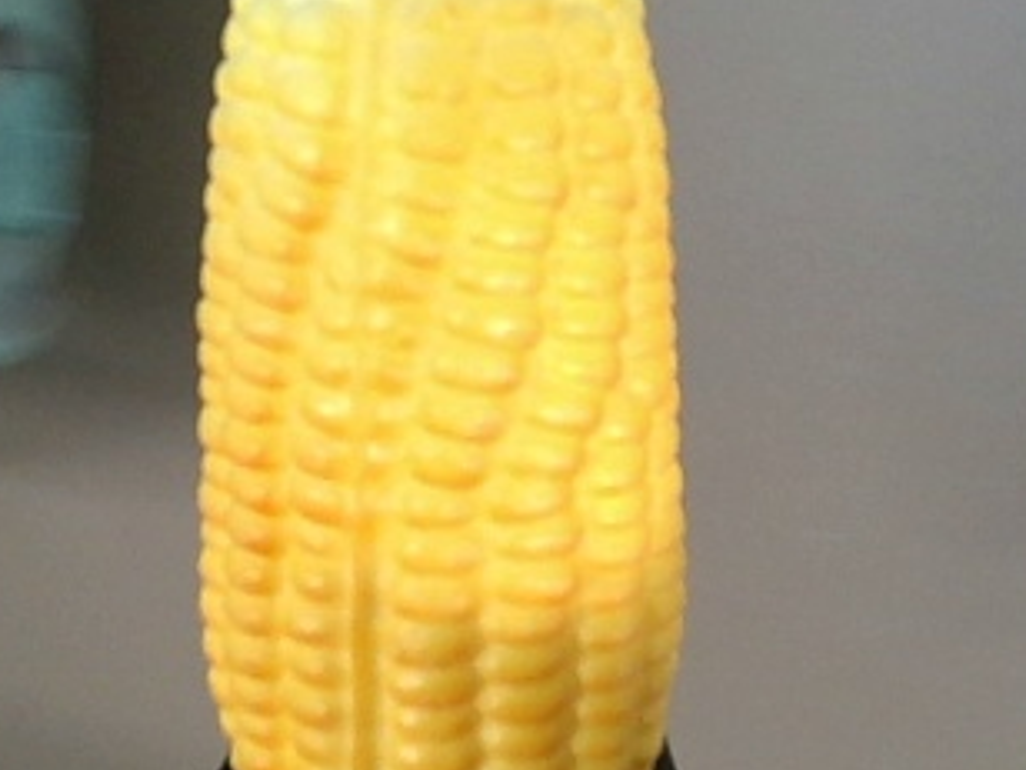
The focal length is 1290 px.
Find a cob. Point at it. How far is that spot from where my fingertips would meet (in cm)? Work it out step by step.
Where the fingertips would meet: pixel (459, 751), depth ≈ 16.4 cm
Cob: pixel (444, 491), depth ≈ 10.9 cm
Forward = object depth − fingertip depth = 10.9 − 16.4 = -5.5 cm
Right of the fingertips ≈ 0.2 cm
Down from the fingertips ≈ -4.2 cm
Straight-line distance = √(forward² + right² + down²) = √((-5.5)² + 0.2² + (-4.2)²) = 6.9 cm
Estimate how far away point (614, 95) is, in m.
0.108
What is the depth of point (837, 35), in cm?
34.6
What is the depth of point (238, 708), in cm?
12.1
